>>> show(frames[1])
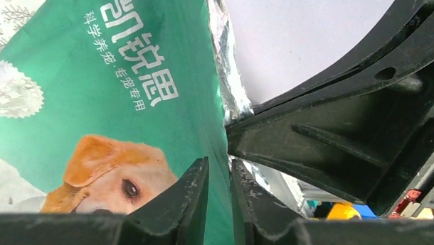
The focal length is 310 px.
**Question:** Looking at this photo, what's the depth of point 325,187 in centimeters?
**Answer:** approximately 15.4 centimetres

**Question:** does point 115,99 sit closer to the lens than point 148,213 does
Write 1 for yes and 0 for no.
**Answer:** 0

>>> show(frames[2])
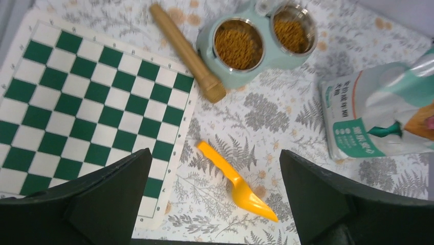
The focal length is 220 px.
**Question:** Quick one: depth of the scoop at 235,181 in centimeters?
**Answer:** approximately 44.7 centimetres

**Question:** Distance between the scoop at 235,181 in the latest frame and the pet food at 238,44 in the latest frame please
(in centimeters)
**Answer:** approximately 29.5 centimetres

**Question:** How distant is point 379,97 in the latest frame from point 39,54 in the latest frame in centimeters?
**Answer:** approximately 63.5 centimetres

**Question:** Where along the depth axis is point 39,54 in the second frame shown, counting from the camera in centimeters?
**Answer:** approximately 38.8 centimetres

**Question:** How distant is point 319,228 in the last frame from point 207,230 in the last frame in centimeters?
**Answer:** approximately 41.1 centimetres

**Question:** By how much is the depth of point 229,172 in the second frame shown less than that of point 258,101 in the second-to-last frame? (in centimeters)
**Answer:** 32.0 centimetres

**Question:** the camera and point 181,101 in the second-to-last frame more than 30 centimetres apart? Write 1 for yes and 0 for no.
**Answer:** 0

